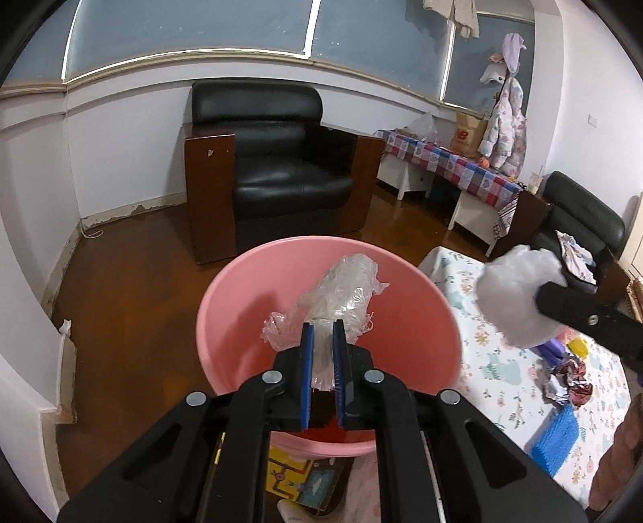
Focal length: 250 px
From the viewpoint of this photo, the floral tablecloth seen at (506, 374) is 7.7 inches away.
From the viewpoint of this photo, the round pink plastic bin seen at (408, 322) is 9.8 inches away.
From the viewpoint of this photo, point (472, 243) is 59.6 inches away.
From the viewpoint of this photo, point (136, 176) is 44.6 inches away.
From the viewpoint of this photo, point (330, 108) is 60.5 inches away.
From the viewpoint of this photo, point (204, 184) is 30.4 inches away.
